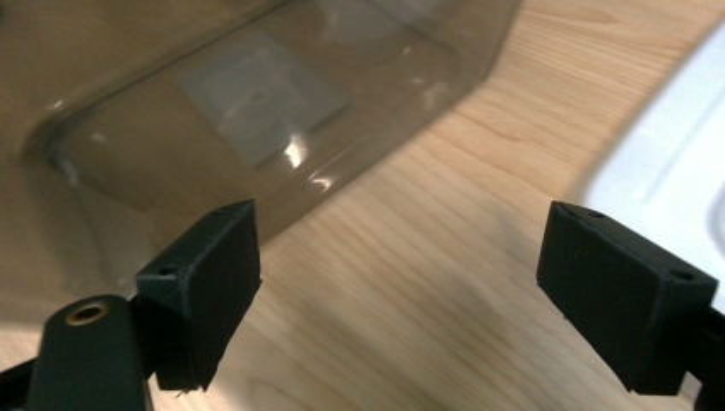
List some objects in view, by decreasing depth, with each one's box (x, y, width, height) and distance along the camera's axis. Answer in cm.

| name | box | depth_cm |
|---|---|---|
| clear plastic container | [26, 0, 494, 295] | 16.6 |
| white plate | [581, 22, 144, 261] | 12.6 |

